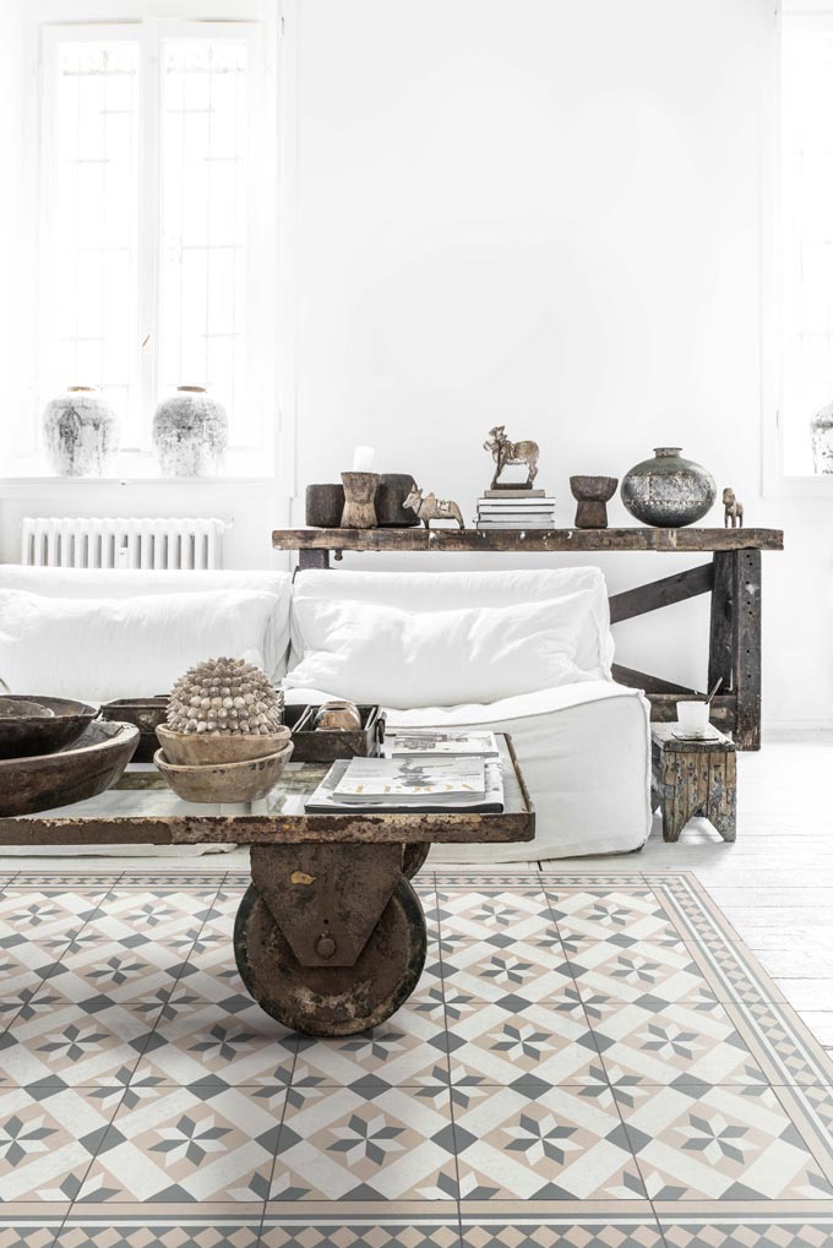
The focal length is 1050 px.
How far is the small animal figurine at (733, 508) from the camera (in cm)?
388.5
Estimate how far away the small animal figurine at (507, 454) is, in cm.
391.0
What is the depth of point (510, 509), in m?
3.85
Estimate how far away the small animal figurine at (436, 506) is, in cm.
378.7
